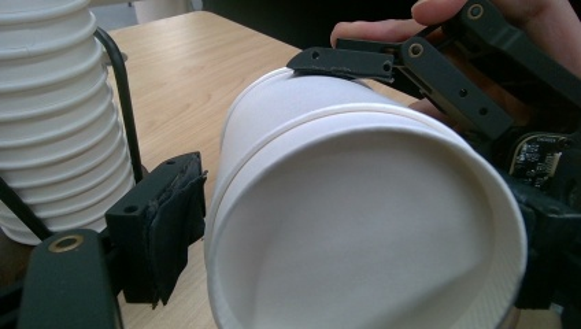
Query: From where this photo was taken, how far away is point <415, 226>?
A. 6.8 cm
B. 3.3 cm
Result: A
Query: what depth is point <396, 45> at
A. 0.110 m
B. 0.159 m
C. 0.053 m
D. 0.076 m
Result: A
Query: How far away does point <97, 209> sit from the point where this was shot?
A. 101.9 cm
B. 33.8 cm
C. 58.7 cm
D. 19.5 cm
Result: D
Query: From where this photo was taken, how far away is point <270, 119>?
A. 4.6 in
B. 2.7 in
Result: B
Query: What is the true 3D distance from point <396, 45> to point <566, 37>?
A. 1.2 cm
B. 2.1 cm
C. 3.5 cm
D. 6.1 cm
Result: D
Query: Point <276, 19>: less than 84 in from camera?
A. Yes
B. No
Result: A
